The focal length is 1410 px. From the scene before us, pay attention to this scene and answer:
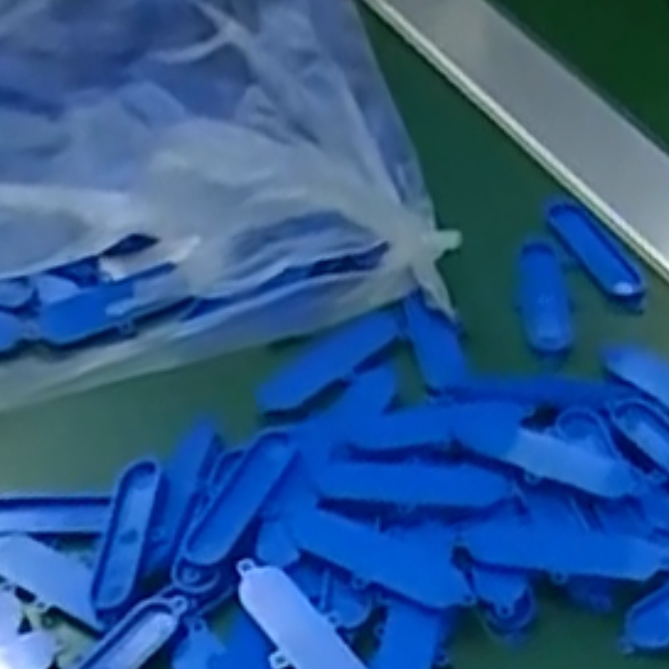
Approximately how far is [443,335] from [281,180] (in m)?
0.072

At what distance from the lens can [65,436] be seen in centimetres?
47.2

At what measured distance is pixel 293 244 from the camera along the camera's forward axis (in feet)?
1.504

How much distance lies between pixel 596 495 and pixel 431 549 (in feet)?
0.168

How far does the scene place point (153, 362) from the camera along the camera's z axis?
1.523 feet

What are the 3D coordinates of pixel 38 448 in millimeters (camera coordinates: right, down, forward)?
(-98, 38, 473)

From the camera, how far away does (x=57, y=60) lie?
547 mm

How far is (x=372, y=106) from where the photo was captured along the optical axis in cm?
52.8

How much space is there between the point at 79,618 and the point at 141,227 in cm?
14.2

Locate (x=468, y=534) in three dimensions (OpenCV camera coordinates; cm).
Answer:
(3.8, 5.7, 39.6)

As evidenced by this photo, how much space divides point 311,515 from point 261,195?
0.364 feet

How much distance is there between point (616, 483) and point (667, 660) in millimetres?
56

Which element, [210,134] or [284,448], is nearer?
[284,448]

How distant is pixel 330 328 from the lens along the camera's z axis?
1.528 feet

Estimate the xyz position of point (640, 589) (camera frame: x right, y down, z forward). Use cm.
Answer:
(8.5, 7.1, 38.5)

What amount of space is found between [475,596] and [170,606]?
8.5 centimetres

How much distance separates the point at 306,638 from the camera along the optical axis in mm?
379

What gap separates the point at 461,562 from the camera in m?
0.391

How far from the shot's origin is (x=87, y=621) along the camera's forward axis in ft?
1.299
